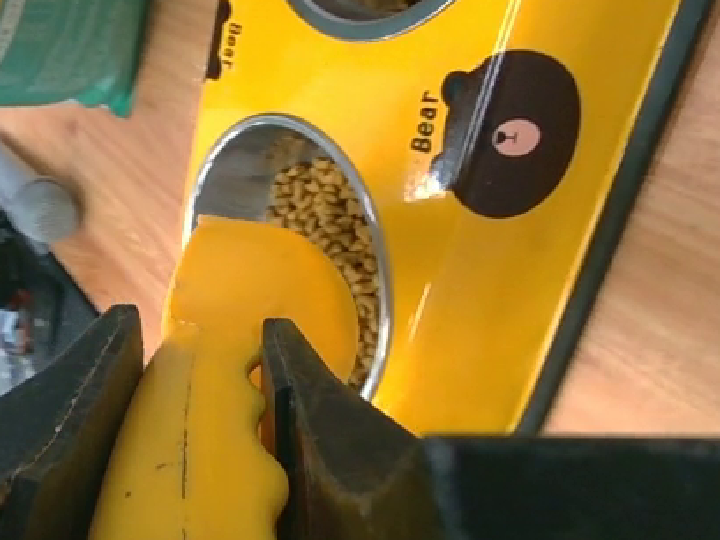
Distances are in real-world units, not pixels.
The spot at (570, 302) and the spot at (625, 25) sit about 3.5 in from each other.
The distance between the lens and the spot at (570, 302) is 10.5 in.
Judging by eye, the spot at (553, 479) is 1.4 in from the camera.
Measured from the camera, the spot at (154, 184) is 18.6 in away.
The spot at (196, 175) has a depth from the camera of 14.0 in.
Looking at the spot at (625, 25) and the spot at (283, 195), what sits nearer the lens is the spot at (625, 25).
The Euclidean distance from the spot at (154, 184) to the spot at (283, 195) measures 6.0 in.
